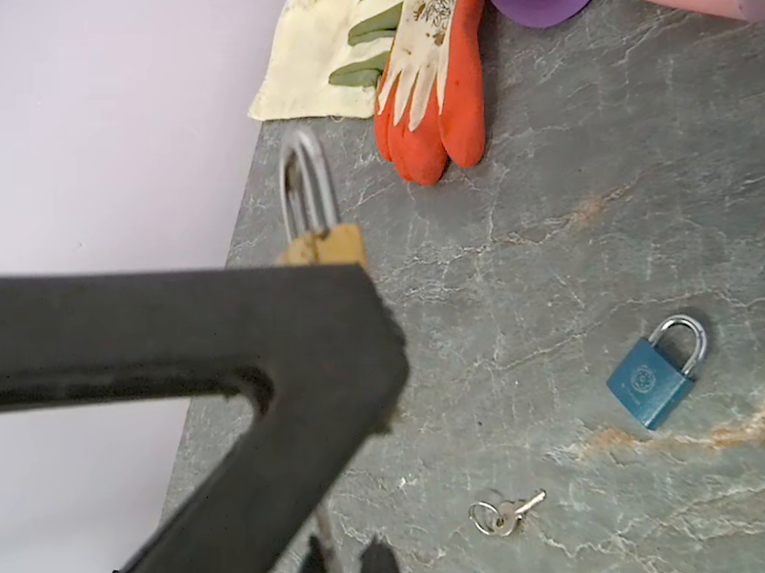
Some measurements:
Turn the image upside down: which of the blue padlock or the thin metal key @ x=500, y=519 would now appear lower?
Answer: the blue padlock
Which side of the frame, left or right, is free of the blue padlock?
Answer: left
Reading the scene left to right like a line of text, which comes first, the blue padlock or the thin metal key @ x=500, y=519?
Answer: the thin metal key
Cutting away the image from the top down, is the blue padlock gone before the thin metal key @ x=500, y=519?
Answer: yes
